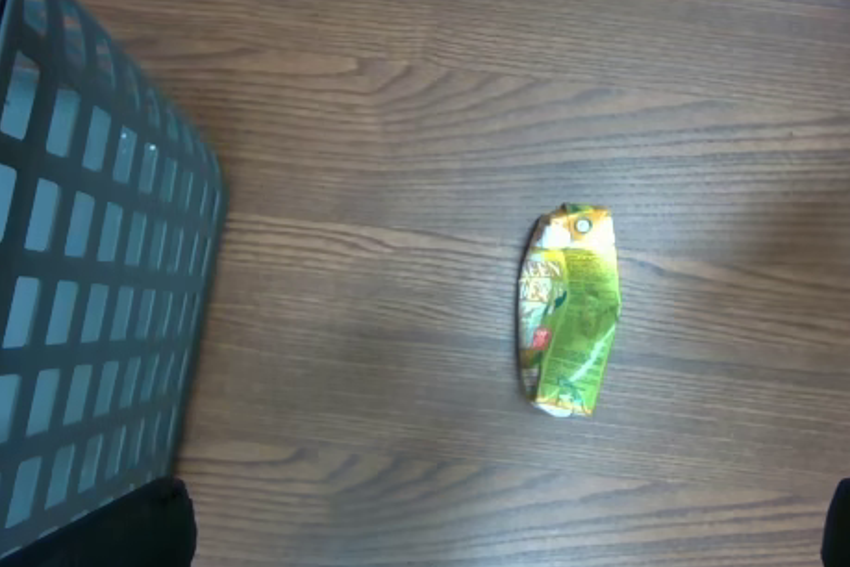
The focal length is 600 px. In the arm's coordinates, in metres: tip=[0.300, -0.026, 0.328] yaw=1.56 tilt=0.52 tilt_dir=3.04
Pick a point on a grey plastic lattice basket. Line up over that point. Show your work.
Grey plastic lattice basket: pixel (65, 189)
Spot straight below the gripper: (471, 376)
Offset right in the picture ≈ -0.160 m
Offset up in the picture ≈ 0.082 m
Picture right, in the arm's axes = (cos(yaw), sin(yaw)) = (cos(1.56), sin(1.56)) = (0.011, 1.000)
Picture up, in the arm's axes = (-sin(yaw), cos(yaw)) = (-1.000, 0.011)
Move = offset right × picture right + offset up × picture up = -0.160 × (0.011, 1.000) + 0.082 × (-1.000, 0.011) = (-0.084, -0.159) m
New position = tip + move = (0.300, -0.026) + (-0.084, -0.159) = (0.216, -0.185) m
Distance to move = √((-0.084)² + (-0.159)²) = 0.180 m
Lined up before moving (within 0.02 m)? 0.180 ≥ 0.02, so no
